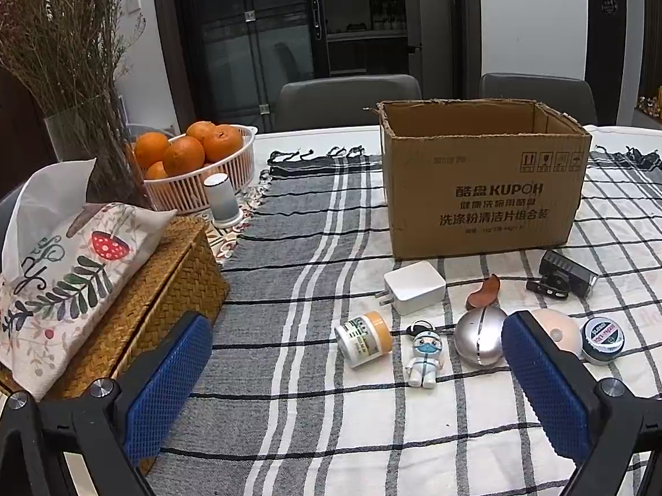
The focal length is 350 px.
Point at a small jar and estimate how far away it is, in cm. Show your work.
Position in the image: (364, 338)
Opposite edges: (339, 349), (388, 328)
Span in pixels = √((388 − 339)² + (349 − 328)²) = 53 px
True span ≈ 4.5 cm
Distance from the camera = focal length × true span ÷ span in pixels = 350 × 4.5 ÷ 53 = 29.7 cm
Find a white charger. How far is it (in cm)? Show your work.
Position in the image: (413, 287)
Opposite edges: (389, 297), (441, 276)
Span in pixels = √((441 − 389)² + (297 − 276)²) = 56 px
True span ≈ 5.8 cm
Distance from the camera = focal length × true span ÷ span in pixels = 350 × 5.8 ÷ 56 = 36.2 cm
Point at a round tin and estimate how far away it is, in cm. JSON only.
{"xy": [602, 338], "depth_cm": 25.4}
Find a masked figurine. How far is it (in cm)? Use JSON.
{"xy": [424, 357], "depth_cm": 27.5}
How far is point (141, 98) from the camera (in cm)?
160.0
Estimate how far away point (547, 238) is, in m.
0.390
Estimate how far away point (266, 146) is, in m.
0.775
